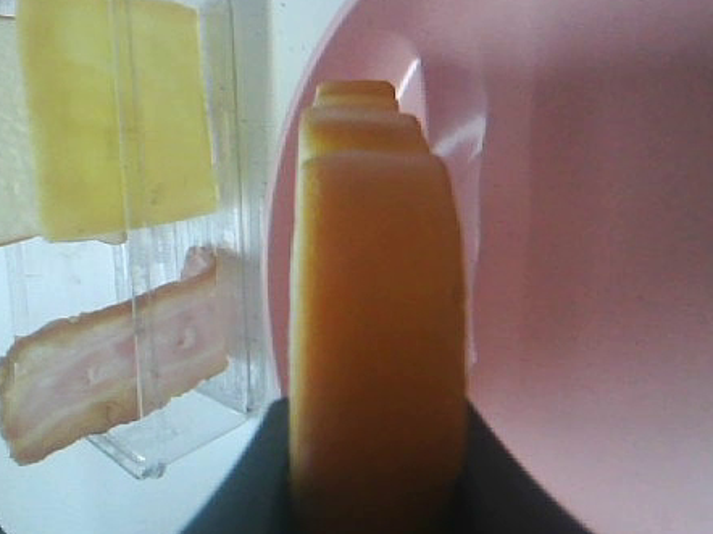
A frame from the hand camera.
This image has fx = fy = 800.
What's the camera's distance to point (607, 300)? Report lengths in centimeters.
19.4 cm
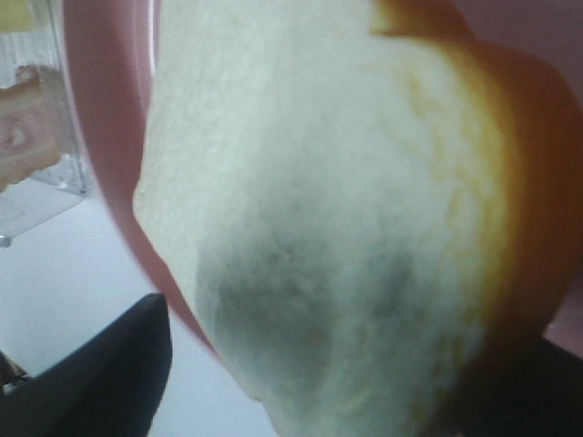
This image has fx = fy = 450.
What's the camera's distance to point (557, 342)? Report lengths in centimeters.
12.2 cm
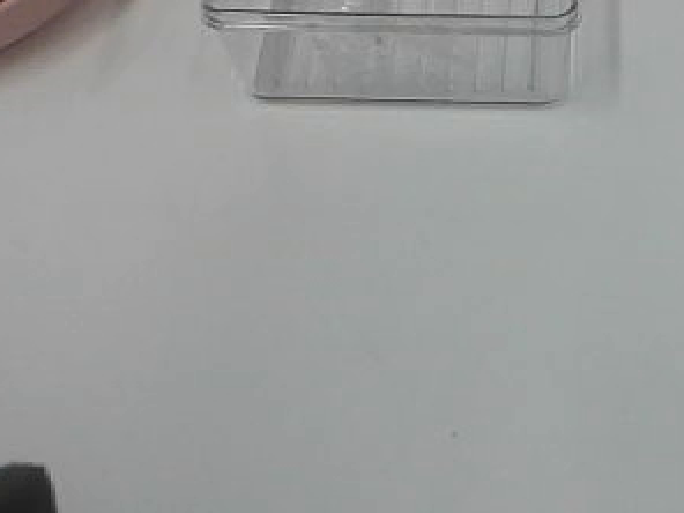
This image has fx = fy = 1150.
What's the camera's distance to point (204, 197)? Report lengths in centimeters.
42.1 cm
